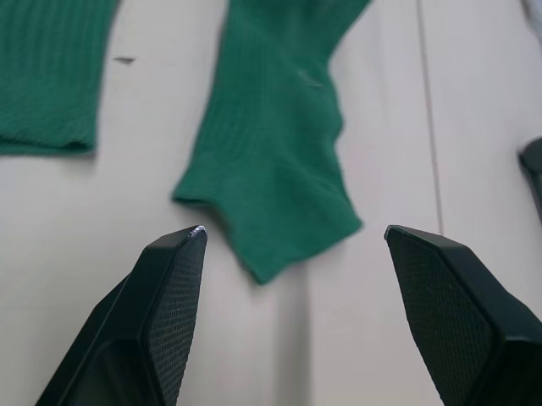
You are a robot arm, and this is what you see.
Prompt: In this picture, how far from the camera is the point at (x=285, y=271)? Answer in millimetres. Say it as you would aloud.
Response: One hundred fifty-one millimetres.

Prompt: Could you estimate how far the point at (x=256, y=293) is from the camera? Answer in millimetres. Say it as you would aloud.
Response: One hundred forty-one millimetres.

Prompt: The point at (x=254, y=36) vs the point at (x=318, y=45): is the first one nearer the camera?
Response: Yes.

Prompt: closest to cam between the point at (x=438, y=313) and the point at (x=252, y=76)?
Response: The point at (x=438, y=313).

